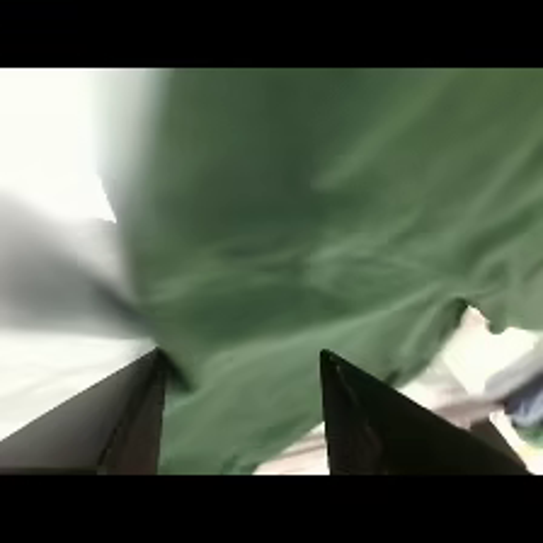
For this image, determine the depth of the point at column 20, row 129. 97 millimeters.
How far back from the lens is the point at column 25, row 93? 93 millimeters.
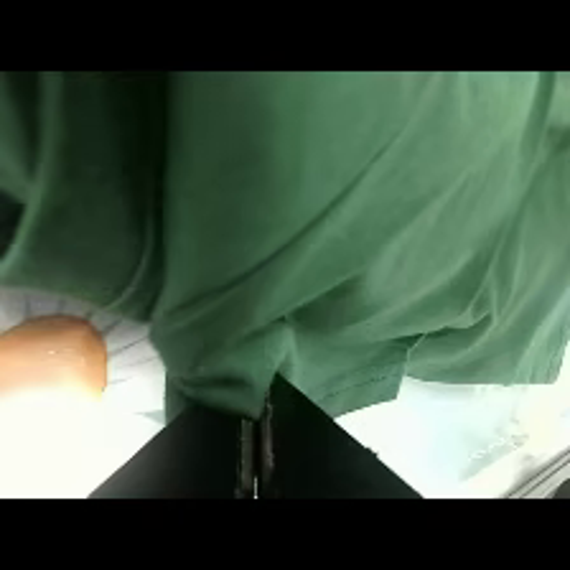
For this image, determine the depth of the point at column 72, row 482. 170 millimeters.
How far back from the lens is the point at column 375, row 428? 291 millimeters.
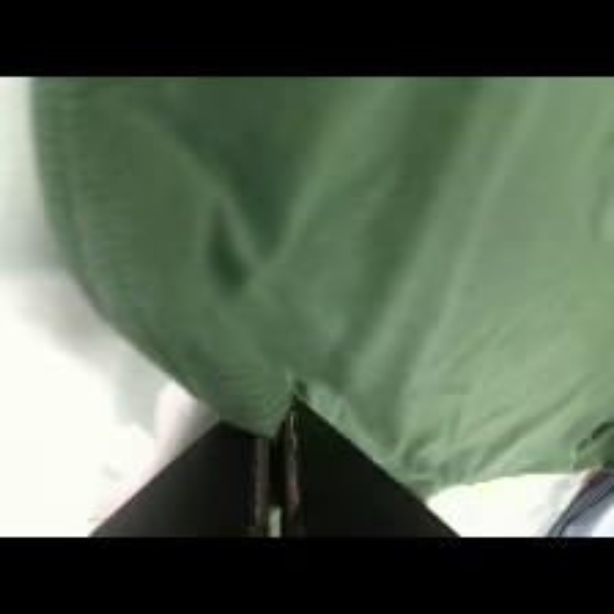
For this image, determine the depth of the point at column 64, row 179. 134 millimeters.
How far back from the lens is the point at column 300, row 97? 160 millimeters.
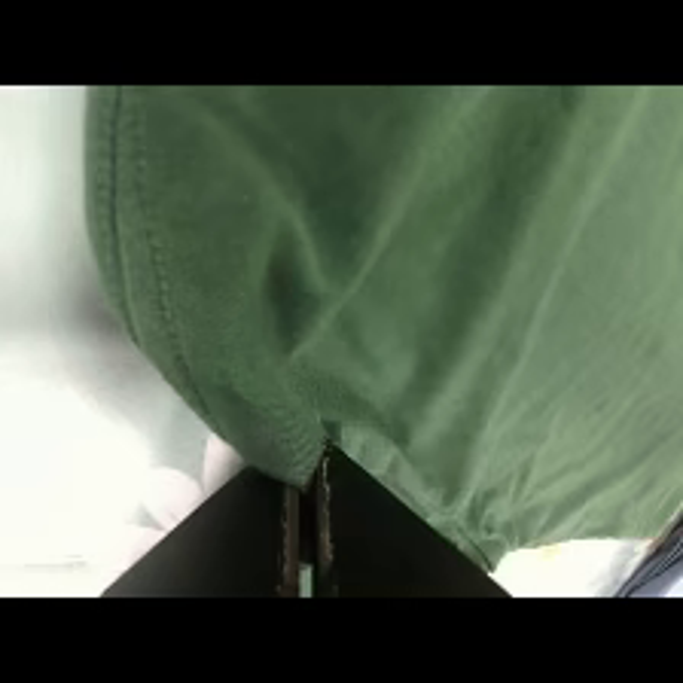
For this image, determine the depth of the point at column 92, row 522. 176 millimeters.
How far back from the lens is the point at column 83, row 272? 137 millimeters.
